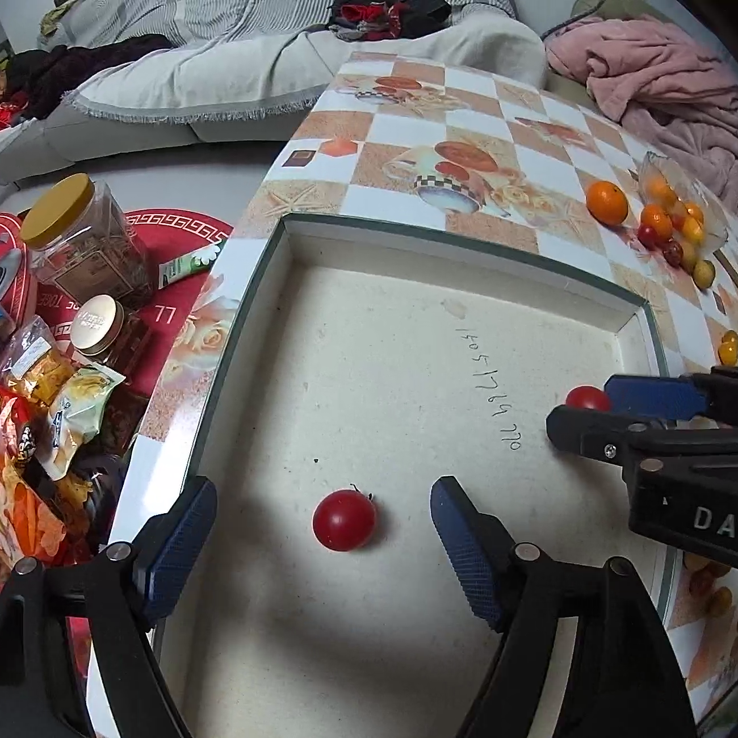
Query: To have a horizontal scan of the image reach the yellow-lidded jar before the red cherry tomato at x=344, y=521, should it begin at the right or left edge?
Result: left
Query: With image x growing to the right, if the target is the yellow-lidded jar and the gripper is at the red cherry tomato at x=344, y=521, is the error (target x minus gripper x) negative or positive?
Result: negative
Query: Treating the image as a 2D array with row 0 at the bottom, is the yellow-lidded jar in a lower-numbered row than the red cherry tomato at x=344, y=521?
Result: no
